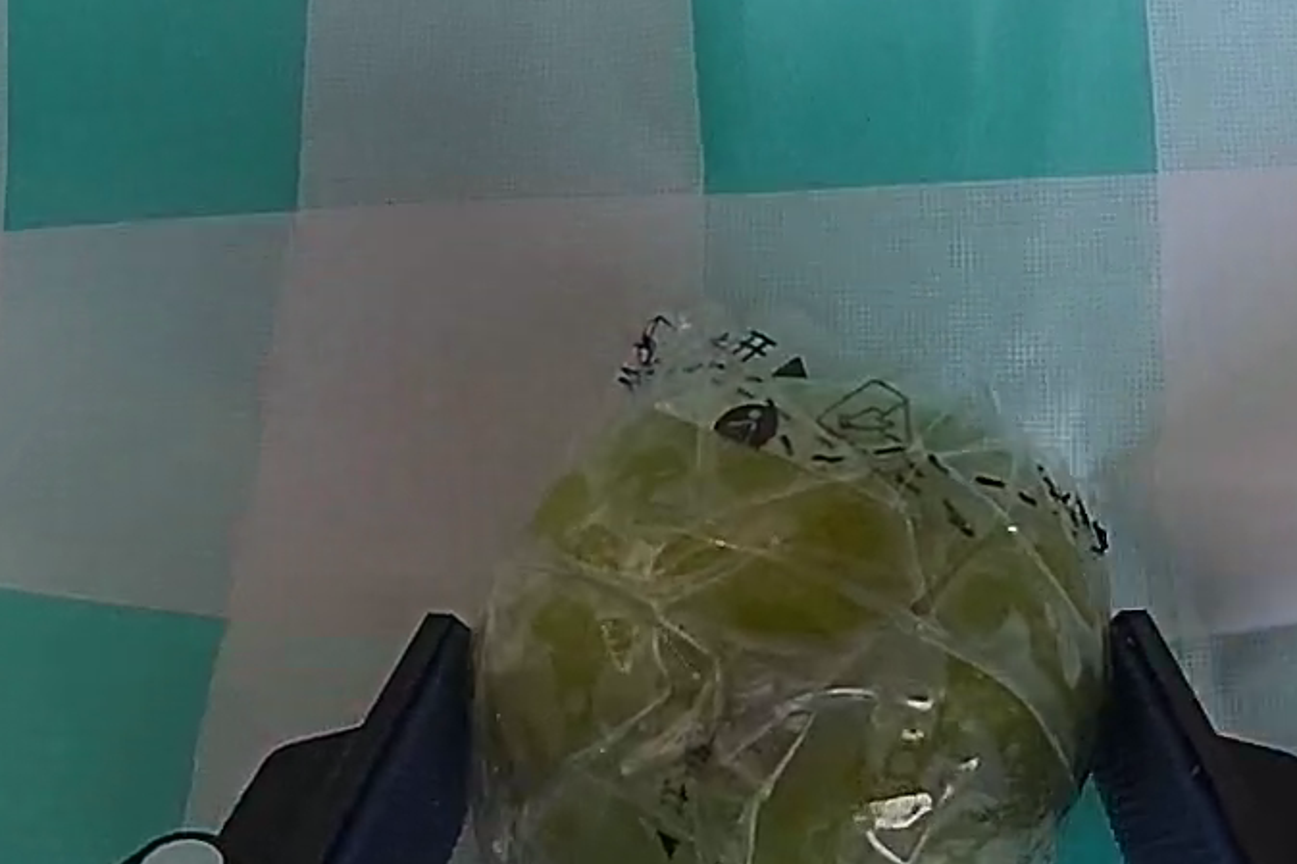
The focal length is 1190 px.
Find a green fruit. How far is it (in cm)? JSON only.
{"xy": [782, 651], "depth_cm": 8.8}
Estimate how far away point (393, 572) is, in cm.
13.5
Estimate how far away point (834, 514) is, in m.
0.092
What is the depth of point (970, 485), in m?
0.096
